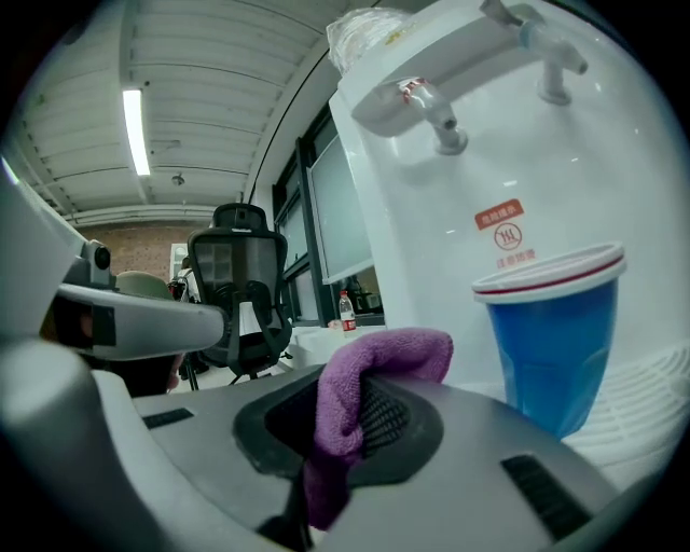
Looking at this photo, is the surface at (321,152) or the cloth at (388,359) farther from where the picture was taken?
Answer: surface at (321,152)
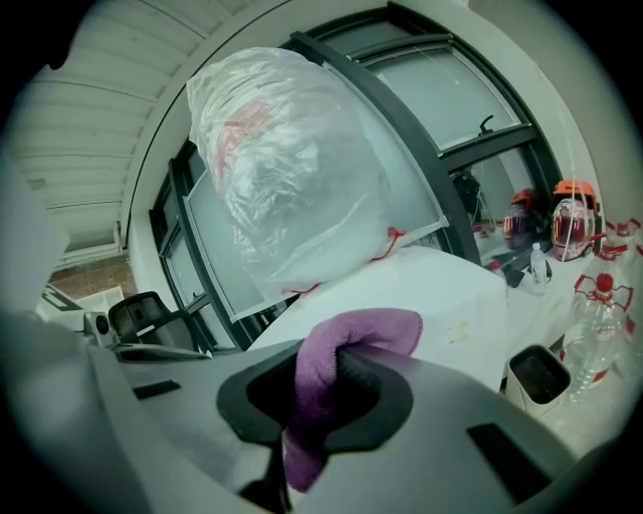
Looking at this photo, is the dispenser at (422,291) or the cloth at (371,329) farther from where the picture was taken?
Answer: dispenser
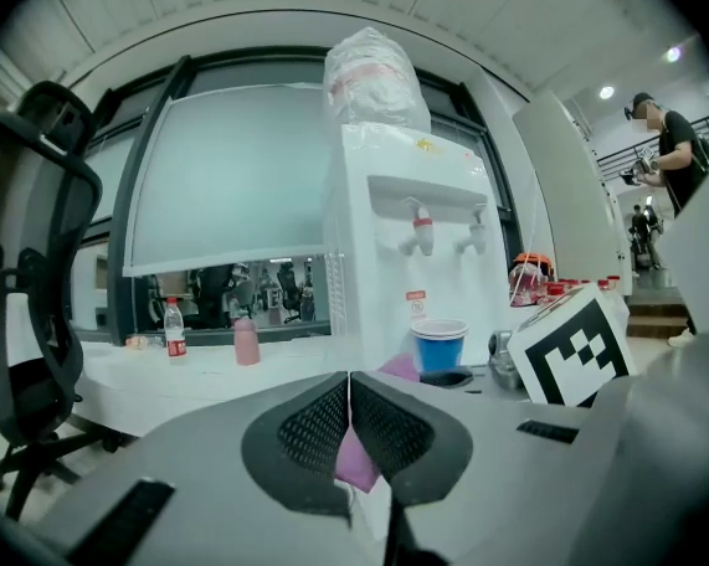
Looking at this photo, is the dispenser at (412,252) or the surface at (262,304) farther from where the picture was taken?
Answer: surface at (262,304)
